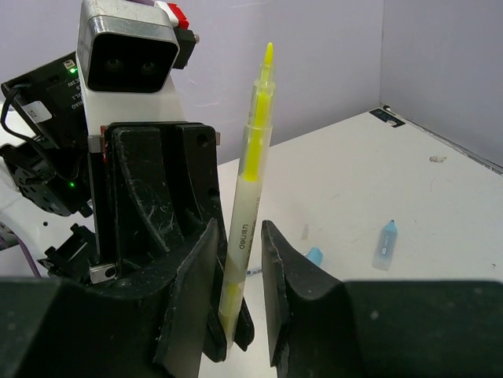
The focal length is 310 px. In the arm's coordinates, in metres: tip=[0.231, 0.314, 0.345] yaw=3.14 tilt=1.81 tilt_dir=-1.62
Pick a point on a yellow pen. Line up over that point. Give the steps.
Yellow pen: pixel (259, 126)
Where the gripper would land: below the image
Error right in the image ~ 0.020 m
Error up in the image ~ -0.009 m, ignoring height (the point only appears above the landing spot because of the viewpoint)
Image right, in the arm's axes = (cos(yaw), sin(yaw)) = (cos(3.14), sin(3.14)) = (-1.000, 0.002)
Image up, in the arm's axes = (-sin(yaw), cos(yaw)) = (-0.002, -1.000)
Move = error right * image right + error up * image up = 0.020 * (-1.000, 0.002) + (-0.009) * (-0.002, -1.000) = (-0.020, 0.009) m
Goal = tip + move = (0.231, 0.314) + (-0.020, 0.009) = (0.211, 0.323) m
Distance to move = sqrt((-0.020)**2 + 0.009**2) = 0.022 m
Lined up before moving (within 0.02 m)? 0.022 >= 0.02, so no
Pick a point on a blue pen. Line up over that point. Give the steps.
Blue pen: pixel (383, 255)
Where the gripper would land: below the image
Error right in the image ~ 0.159 m
Error up in the image ~ 0.218 m
Image right, in the arm's axes = (cos(yaw), sin(yaw)) = (cos(3.14), sin(3.14)) = (-1.000, 0.002)
Image up, in the arm's axes = (-sin(yaw), cos(yaw)) = (-0.002, -1.000)
Move = error right * image right + error up * image up = 0.159 * (-1.000, 0.002) + 0.218 * (-0.002, -1.000) = (-0.159, -0.218) m
Goal = tip + move = (0.231, 0.314) + (-0.159, -0.218) = (0.072, 0.096) m
Distance to move = sqrt((-0.159)**2 + (-0.218)**2) = 0.270 m
Lined up before moving (within 0.02 m)? 0.270 >= 0.02, so no
